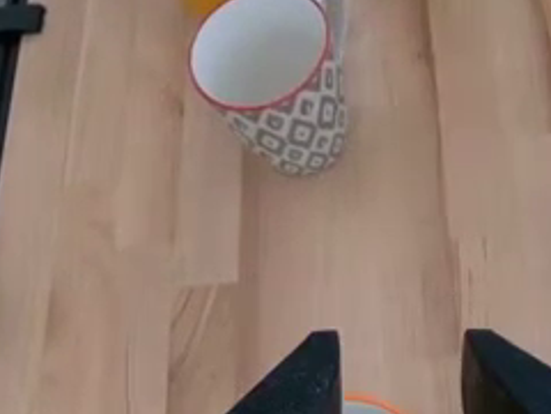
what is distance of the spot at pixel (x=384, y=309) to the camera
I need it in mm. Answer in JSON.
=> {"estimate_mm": 455}
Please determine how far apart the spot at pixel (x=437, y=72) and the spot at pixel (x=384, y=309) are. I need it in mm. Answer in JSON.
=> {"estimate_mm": 173}
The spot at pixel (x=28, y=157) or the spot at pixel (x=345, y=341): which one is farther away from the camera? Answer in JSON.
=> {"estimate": "spot at pixel (x=28, y=157)"}
